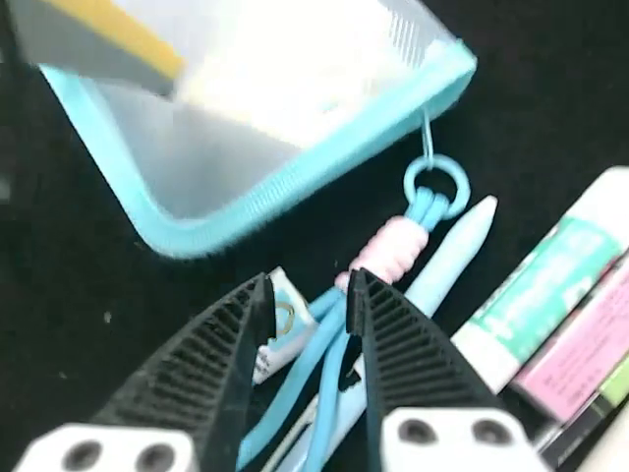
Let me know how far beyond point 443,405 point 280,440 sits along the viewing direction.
6.6 centimetres
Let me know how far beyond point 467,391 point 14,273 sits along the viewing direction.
9.0 centimetres
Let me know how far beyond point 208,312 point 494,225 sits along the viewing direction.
4.6 centimetres
